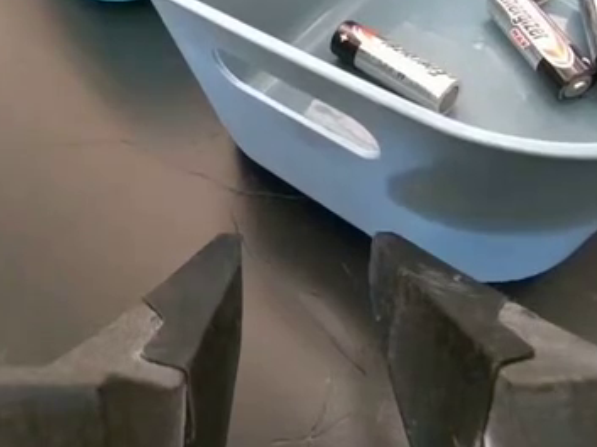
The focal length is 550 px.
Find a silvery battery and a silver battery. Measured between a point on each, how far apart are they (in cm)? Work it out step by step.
Silvery battery: pixel (560, 65), depth ≈ 17.8 cm
Silver battery: pixel (399, 70), depth ≈ 18.7 cm
Offset in the image plane ≈ 5.0 cm
Depth offset = 18.7 − 17.8 = 0.9 cm
Straight-line distance = √(offset in the image plane² + depth offset²) = √(5.0² + 0.9²) = 5.1 cm
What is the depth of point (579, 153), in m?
0.084
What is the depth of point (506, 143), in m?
0.085
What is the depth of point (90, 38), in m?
0.251
